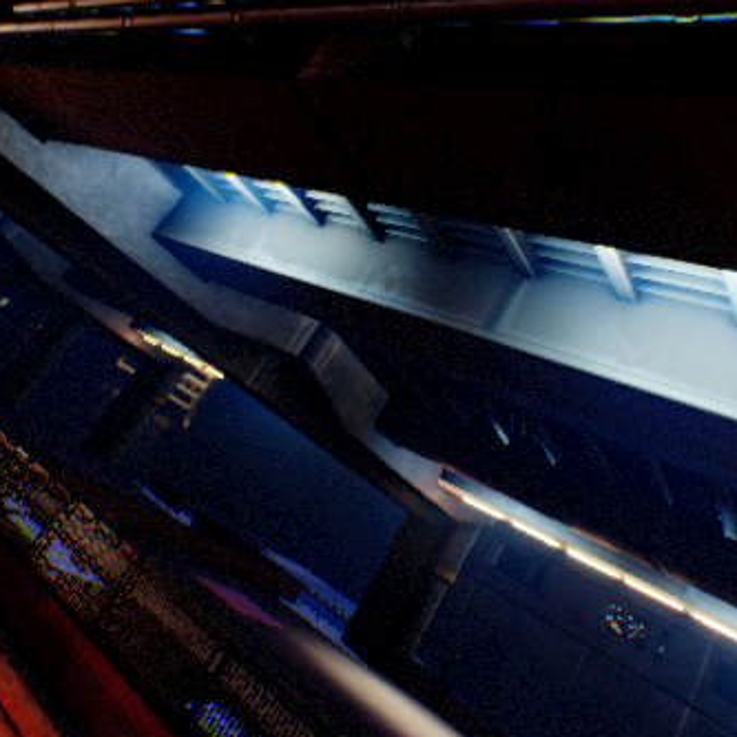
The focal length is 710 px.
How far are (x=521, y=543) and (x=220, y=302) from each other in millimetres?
29650

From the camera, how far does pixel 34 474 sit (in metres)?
26.1

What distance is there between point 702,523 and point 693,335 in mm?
11344

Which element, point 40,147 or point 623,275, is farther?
point 40,147

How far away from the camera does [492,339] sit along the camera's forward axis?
11078mm

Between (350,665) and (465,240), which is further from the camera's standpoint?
(350,665)

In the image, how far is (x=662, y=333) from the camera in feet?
31.5

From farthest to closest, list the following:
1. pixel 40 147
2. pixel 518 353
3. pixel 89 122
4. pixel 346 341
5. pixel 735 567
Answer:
pixel 346 341
pixel 735 567
pixel 40 147
pixel 89 122
pixel 518 353

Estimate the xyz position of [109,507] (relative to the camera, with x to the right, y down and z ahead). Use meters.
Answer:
(-9.50, 4.92, 28.61)

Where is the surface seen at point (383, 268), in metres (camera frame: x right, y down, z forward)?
(0.33, -1.93, 13.13)

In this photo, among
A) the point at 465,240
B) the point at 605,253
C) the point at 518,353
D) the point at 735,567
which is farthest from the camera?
the point at 735,567

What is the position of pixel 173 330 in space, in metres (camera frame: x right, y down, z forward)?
(-5.46, -1.25, 20.96)

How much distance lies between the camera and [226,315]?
799 inches

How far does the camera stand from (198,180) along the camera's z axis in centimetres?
1647

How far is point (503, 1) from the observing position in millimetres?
5327

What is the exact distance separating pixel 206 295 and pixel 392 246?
313 inches

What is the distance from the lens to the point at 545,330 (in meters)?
10.6

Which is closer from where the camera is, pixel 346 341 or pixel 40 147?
pixel 40 147

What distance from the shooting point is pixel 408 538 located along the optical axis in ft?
113

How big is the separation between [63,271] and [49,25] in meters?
34.6

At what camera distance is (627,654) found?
1488 inches

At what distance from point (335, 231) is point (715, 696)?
33.5 meters

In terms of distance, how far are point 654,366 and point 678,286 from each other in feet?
3.83
